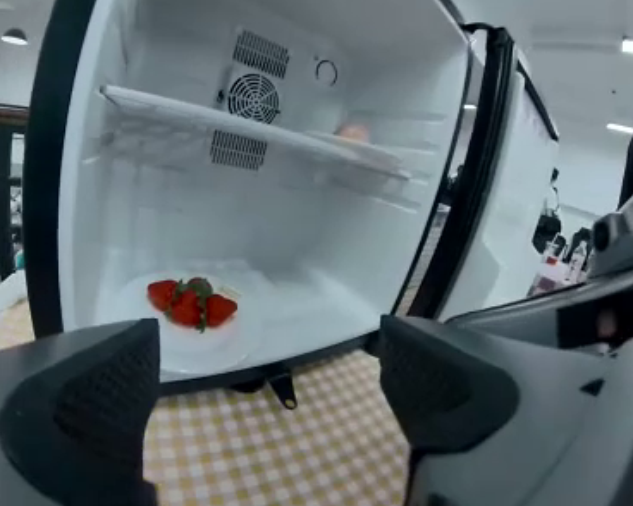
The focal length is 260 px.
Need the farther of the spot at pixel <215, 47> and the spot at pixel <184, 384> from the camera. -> Comparing the spot at pixel <215, 47> with the spot at pixel <184, 384>, the object at greater depth is the spot at pixel <215, 47>.
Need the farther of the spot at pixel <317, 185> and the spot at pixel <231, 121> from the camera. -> Comparing the spot at pixel <317, 185> with the spot at pixel <231, 121>, the object at greater depth is the spot at pixel <317, 185>.
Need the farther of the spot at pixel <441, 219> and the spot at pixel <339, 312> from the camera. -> Comparing the spot at pixel <441, 219> with the spot at pixel <339, 312>, the object at greater depth is the spot at pixel <339, 312>.
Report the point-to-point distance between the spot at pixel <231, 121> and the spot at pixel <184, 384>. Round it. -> The estimated distance from the spot at pixel <184, 384> to the spot at pixel <231, 121> is 0.23 metres.
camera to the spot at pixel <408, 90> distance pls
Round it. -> The spot at pixel <408, 90> is at a depth of 0.32 metres.
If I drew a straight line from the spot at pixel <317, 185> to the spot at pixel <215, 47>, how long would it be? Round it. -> Straight-line distance, the spot at pixel <317, 185> to the spot at pixel <215, 47>: 0.28 metres.
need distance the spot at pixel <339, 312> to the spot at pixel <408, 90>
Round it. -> The Euclidean distance from the spot at pixel <339, 312> to the spot at pixel <408, 90> measures 0.34 metres.
